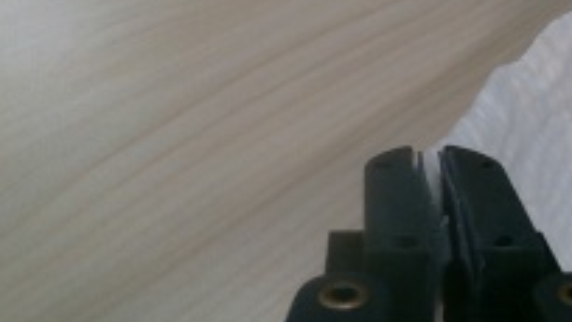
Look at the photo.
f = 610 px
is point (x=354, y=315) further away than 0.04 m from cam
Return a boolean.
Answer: true
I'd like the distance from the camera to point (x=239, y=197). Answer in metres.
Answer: 0.210 m from the camera.
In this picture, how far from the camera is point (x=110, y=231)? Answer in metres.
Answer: Approximately 0.197 m.
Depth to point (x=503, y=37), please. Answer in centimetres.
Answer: Estimated at 28.3 cm.
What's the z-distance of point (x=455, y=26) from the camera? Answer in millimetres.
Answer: Somewhere near 284 mm.
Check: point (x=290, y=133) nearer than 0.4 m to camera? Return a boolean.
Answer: true
